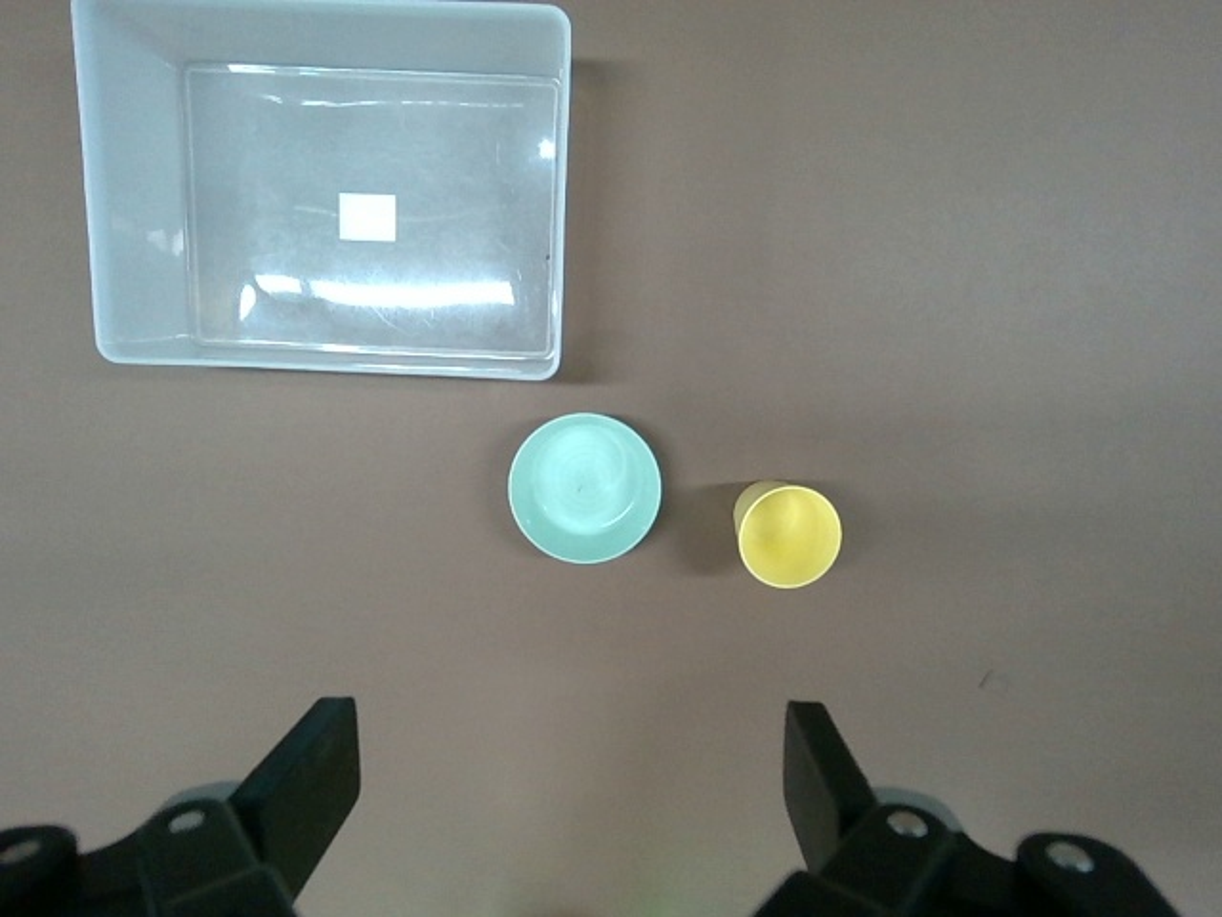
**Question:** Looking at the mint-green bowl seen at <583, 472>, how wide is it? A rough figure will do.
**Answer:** 0.12m

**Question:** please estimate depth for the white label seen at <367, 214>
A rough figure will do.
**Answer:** 0.59m

